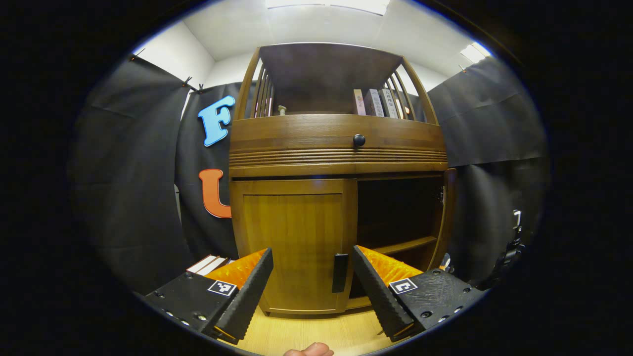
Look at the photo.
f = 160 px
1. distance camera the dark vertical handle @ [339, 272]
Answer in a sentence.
The dark vertical handle @ [339, 272] sits about 31.6 cm away.
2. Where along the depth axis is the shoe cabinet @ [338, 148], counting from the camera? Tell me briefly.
32.4 cm or so.
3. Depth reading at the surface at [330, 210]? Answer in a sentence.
It's roughly 32.2 cm from the lens.
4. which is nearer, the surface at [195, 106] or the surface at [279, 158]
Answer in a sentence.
The surface at [279, 158] sits closer.
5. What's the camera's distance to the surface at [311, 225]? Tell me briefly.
Somewhere near 31.8 cm.
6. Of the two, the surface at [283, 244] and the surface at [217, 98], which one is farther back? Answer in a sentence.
The surface at [217, 98] is the farther one.
